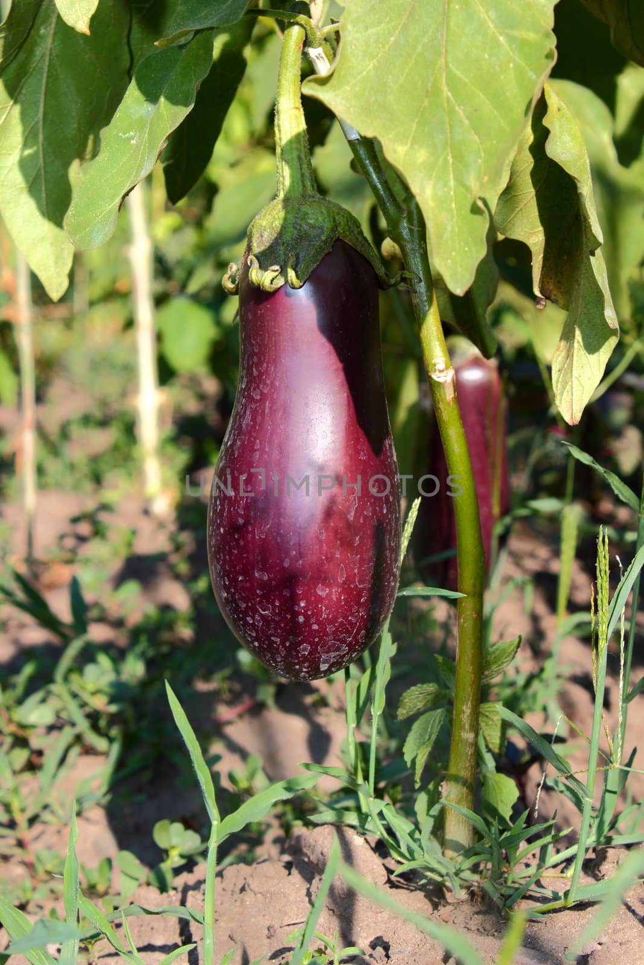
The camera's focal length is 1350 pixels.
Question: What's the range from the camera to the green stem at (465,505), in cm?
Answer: 54.0 cm

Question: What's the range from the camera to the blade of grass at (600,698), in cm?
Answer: 51.6 cm

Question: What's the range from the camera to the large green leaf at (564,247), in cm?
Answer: 54.5 cm

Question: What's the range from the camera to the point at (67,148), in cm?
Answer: 60.5 cm

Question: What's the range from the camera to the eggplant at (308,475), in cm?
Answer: 52.9 cm

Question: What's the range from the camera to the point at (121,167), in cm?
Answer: 52.7 cm

